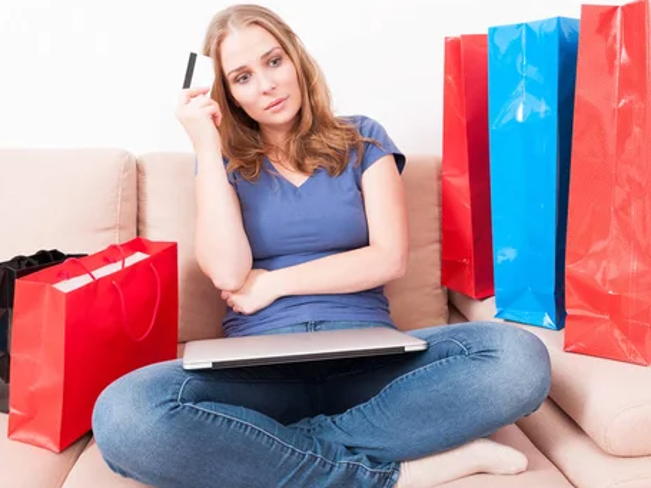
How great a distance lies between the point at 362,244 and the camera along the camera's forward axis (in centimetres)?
145

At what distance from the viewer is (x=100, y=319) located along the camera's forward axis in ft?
3.79

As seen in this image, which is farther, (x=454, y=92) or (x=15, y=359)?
(x=454, y=92)

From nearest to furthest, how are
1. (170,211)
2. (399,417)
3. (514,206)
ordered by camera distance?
(399,417) → (514,206) → (170,211)

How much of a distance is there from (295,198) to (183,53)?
1.94 feet

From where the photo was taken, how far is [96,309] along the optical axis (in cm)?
114

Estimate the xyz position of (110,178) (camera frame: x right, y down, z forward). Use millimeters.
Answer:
(-461, -142, 1549)

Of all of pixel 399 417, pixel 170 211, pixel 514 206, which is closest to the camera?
pixel 399 417

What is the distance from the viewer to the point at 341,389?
1.22m

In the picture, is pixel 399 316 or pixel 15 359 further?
pixel 399 316

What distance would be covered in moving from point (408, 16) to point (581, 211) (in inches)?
33.5

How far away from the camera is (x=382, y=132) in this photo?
150cm

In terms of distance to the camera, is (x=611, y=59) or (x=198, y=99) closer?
(x=611, y=59)

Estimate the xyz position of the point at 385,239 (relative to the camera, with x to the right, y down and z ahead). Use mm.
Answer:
(119, -8, 1392)

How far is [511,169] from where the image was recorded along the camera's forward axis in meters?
1.33

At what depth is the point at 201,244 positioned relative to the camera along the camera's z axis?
1.38 m

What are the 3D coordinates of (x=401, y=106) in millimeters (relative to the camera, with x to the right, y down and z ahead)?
(199, -360, 1844)

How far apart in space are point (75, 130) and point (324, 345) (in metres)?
1.04

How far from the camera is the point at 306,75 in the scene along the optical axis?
4.84 feet

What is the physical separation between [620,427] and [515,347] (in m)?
0.19

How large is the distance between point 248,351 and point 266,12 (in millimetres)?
729

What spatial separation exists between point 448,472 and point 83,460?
0.57m

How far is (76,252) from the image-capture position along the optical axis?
152cm
